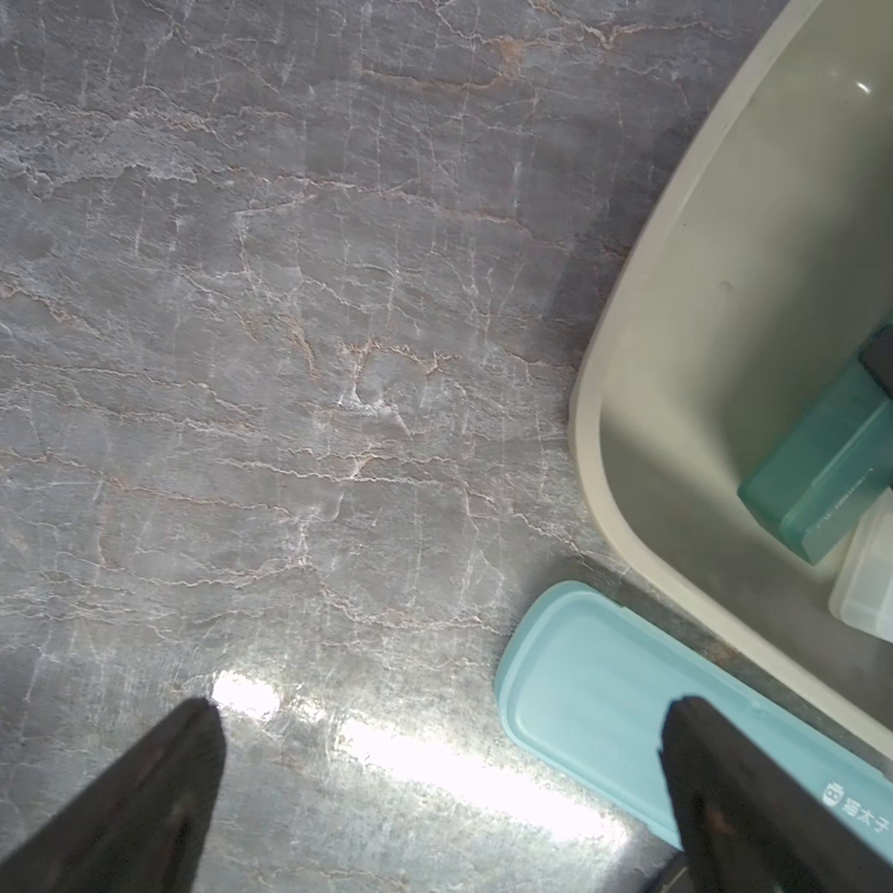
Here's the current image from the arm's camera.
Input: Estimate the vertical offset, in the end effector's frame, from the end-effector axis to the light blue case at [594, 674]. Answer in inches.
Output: down by 4 inches
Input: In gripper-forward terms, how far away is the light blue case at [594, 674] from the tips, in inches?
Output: 4 inches
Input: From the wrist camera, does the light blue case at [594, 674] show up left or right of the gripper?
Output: right
